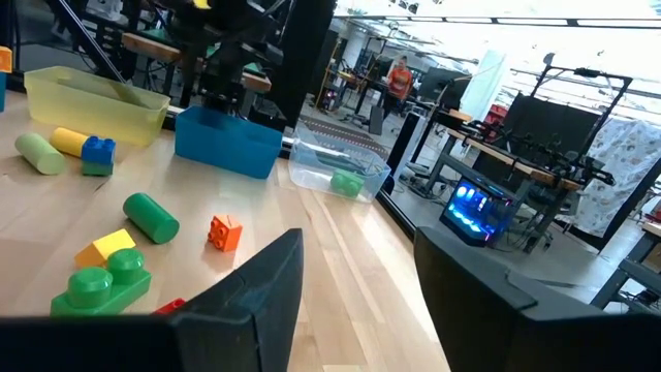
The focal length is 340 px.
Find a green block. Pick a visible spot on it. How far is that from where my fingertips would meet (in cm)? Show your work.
Where the fingertips would meet: at (355, 243), depth: about 10.9 cm
Green block: at (347, 182), depth: about 66.4 cm
Forward = object depth - fingertip depth = 66.4 - 10.9 = 55.5 cm
Right of the fingertips: about 3.7 cm
Down from the fingertips: about -2.7 cm
Total distance = sqrt(forward^2 + right^2 + down^2) = sqrt(55.5^2 + 3.7^2 + (-2.7)^2) = 55.7 cm
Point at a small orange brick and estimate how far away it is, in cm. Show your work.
Pixel: (223, 237)
Opposite edges: (219, 249), (229, 216)
Span in the image = sqrt((229 - 219)^2 + (249 - 216)^2) = 34 px
Actual span: about 3.8 cm
Distance from the camera = focal length * actual span / span in the image = 340 * 3.8 / 34 = 38.0 cm
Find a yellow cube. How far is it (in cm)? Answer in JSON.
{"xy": [93, 256], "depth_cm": 27.6}
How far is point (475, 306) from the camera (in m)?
0.073
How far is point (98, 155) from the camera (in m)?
0.417
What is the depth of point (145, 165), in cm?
50.6
